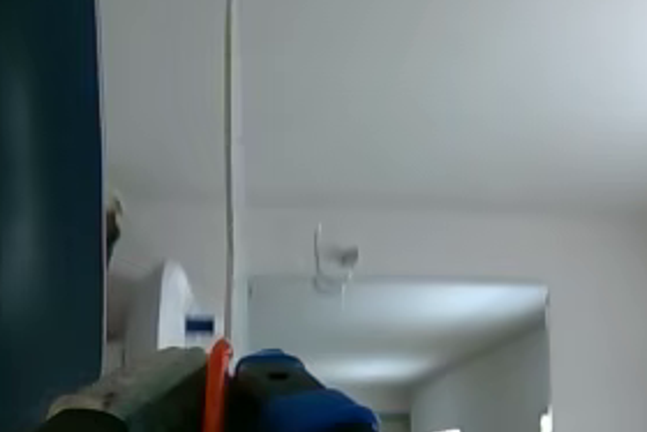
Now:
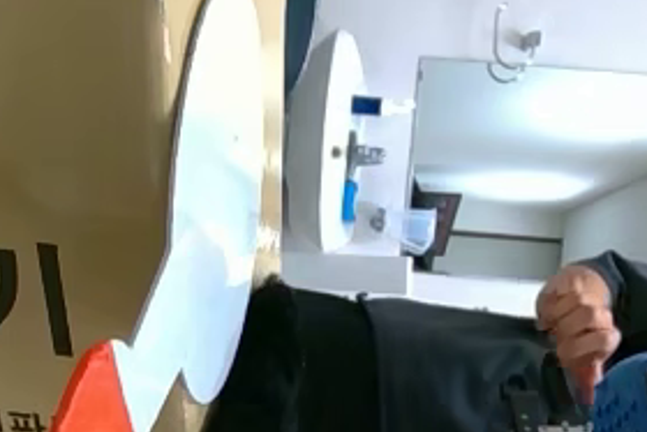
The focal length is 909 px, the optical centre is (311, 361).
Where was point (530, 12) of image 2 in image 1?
[345, 231]
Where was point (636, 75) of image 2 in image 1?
[448, 281]
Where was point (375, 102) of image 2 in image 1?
[208, 321]
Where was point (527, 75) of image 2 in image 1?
[350, 285]
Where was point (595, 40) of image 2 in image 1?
[407, 252]
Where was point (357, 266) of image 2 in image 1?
out of view
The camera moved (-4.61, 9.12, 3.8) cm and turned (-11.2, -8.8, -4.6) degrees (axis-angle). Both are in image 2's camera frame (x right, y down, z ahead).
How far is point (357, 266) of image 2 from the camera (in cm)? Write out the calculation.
In image 1: out of view, so can't triangulate
Depth ≈ 232.7 cm
